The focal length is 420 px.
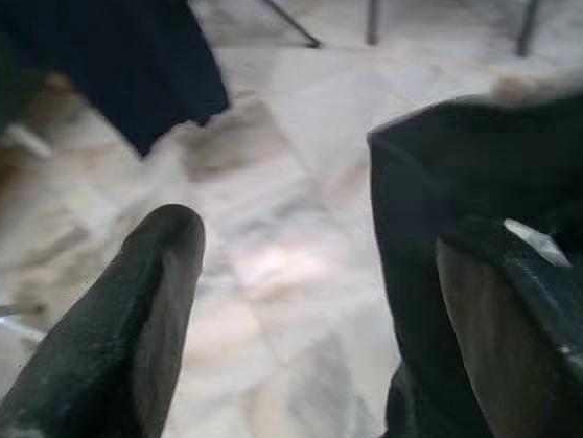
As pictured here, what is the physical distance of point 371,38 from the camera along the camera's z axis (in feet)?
3.810

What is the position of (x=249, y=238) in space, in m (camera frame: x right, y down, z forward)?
(-0.100, 0.047, 1.004)

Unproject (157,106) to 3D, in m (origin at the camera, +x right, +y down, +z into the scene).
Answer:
(-0.328, -0.276, 1.027)

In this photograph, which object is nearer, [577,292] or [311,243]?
[577,292]

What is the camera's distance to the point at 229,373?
2.891 ft

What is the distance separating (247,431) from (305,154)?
2.097ft

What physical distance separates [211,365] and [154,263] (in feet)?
2.935

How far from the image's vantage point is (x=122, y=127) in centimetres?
105.0

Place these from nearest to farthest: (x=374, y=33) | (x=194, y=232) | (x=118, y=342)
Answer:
(x=118, y=342)
(x=194, y=232)
(x=374, y=33)

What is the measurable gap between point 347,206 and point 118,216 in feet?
2.123

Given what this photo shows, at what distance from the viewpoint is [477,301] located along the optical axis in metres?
0.078

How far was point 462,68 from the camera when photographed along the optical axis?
1.043m

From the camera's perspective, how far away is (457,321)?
0.089 m

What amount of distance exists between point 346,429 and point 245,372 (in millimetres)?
229

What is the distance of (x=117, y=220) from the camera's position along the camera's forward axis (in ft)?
3.840

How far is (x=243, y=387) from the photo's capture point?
33.92 inches

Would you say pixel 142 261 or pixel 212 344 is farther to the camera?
pixel 212 344

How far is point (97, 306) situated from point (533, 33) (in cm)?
123.9

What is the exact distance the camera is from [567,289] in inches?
2.56

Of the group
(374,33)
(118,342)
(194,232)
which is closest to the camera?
(118,342)

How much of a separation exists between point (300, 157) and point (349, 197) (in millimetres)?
178

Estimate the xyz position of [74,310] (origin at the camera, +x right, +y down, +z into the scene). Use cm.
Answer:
(-3.2, 1.4, 6.2)

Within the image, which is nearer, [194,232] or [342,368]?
[194,232]
